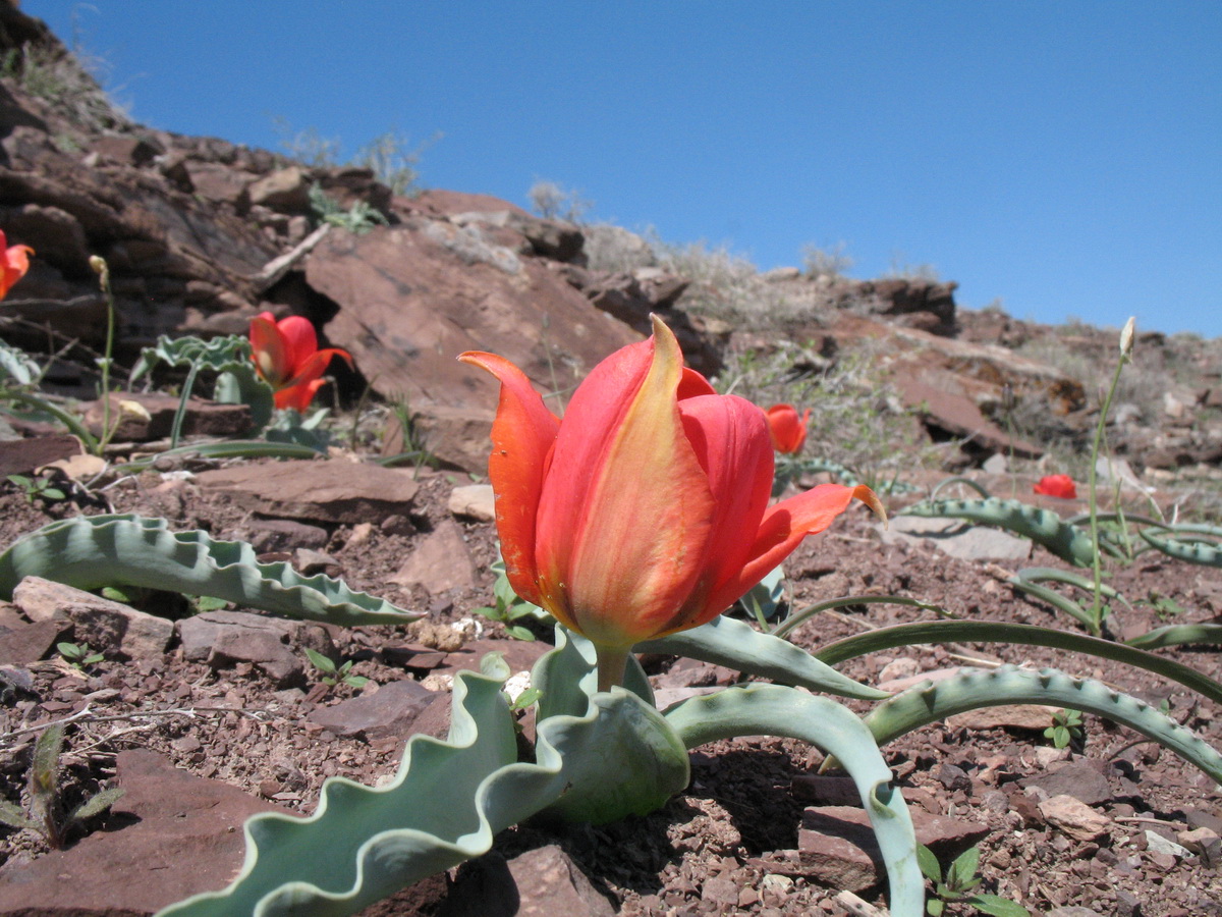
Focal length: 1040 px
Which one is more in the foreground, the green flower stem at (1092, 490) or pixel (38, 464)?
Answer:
the green flower stem at (1092, 490)
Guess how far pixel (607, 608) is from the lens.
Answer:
10 in
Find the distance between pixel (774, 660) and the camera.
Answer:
12 in
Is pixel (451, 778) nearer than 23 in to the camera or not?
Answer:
yep
